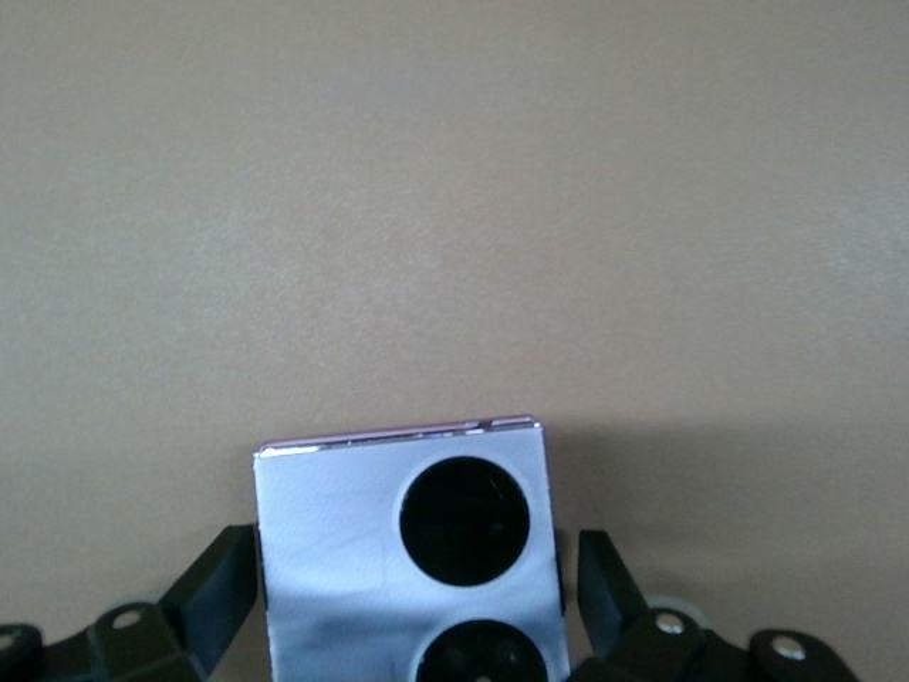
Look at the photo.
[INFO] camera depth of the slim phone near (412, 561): 13.2 centimetres
